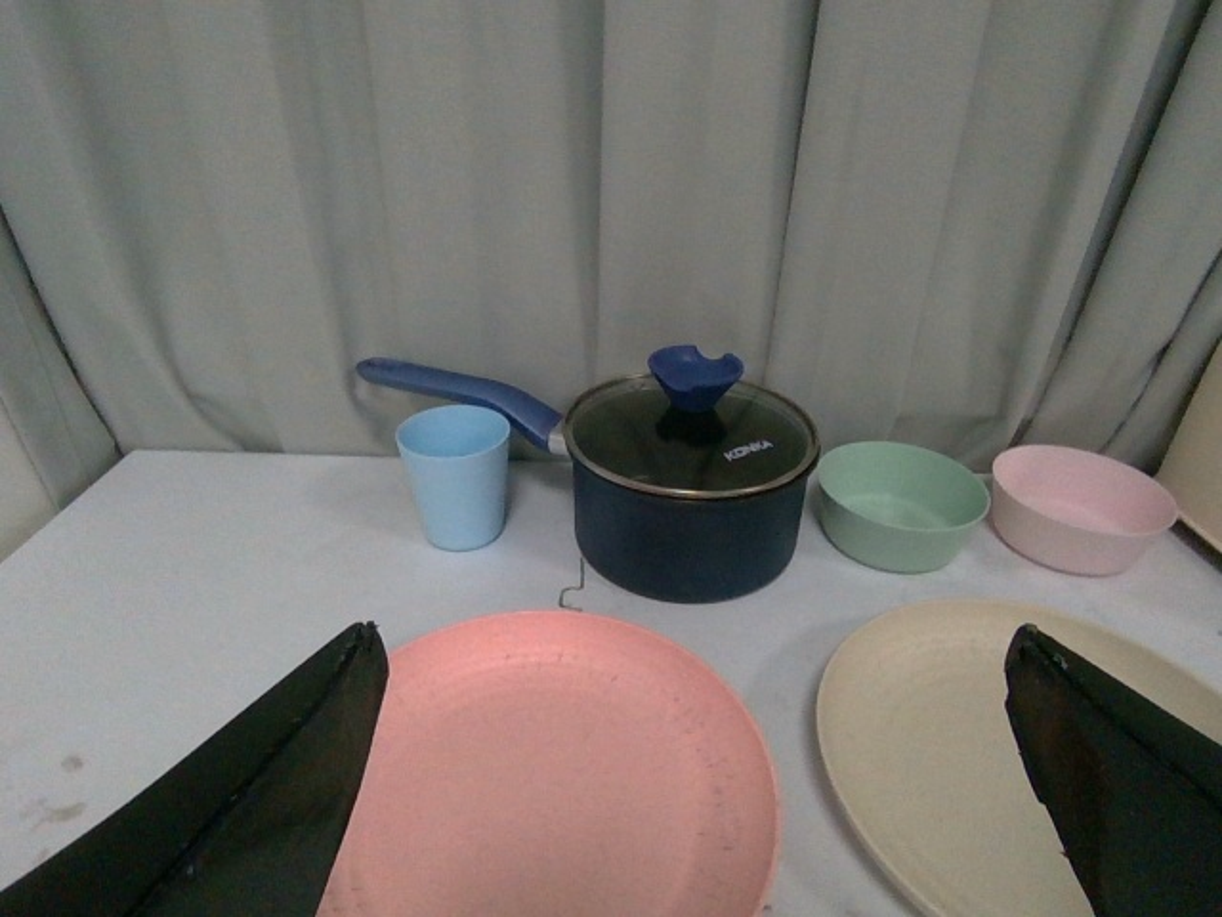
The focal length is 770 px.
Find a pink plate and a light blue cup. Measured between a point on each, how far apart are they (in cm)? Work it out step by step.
Pink plate: at (566, 765), depth ≈ 38.7 cm
Light blue cup: at (440, 467), depth ≈ 49.6 cm
Offset across the image ≈ 17.6 cm
Depth offset = 49.6 − 38.7 = 10.9 cm
Distance = √(offset across the image² + depth offset²) = √(17.6² + 10.9²) = 20.7 cm
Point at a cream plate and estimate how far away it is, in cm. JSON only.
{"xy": [919, 749], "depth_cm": 39.7}
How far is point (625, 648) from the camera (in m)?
0.436
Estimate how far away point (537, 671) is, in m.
0.439
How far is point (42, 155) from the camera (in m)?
0.493
